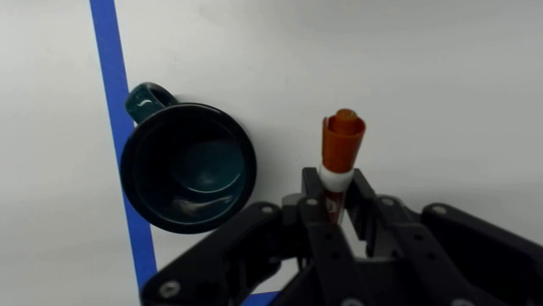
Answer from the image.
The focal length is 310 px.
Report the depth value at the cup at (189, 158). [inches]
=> The camera is 12.6 inches from the cup at (189, 158).
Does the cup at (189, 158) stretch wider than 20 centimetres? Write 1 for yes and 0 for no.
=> 0
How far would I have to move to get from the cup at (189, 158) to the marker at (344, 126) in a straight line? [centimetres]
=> Somewhere around 21.8 centimetres.
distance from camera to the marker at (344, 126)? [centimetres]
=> Roughly 13.8 centimetres from the viewpoint.
